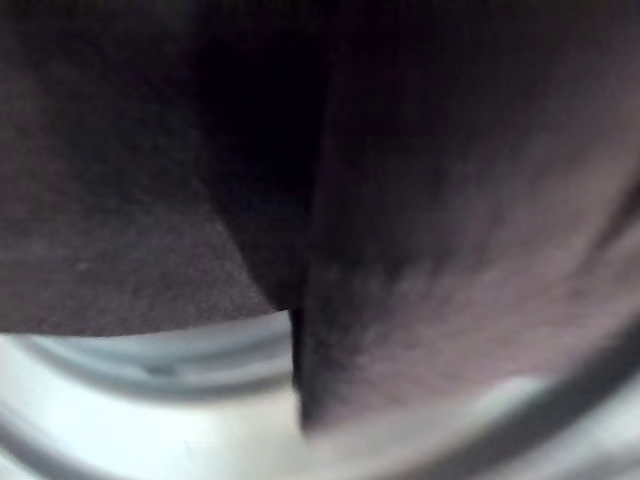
Q1. Taking depth into account, what's the distance between pixel (452, 286) and pixel (150, 272)? A rough figure will do.
A1. approx. 6 cm

Q2. Taking depth into account, what's the distance between pixel (125, 95) and pixel (234, 229)? A rough figure will do.
A2. approx. 3 cm

Q3. Taking depth into account, what's the distance between pixel (546, 346) and pixel (462, 354)? A rough figure will do.
A3. approx. 2 cm

Q4. From the viewpoint of this shot, is pixel (188, 248) under 10 cm away? Return a boolean.
A4. true

Q5. How far is pixel (546, 346) from where the picture was taken? A rough figure will do.
A5. approx. 7 cm

Q6. Is pixel (234, 229) in excess of 4.4 cm from the lens? Return a boolean.
A6. true

Q7. So how far away from us is pixel (150, 272) in this picture? A rough figure will do.
A7. approx. 7 cm

Q8. How far into the scene is pixel (462, 354), counting from the camera? A rough figure will do.
A8. approx. 7 cm

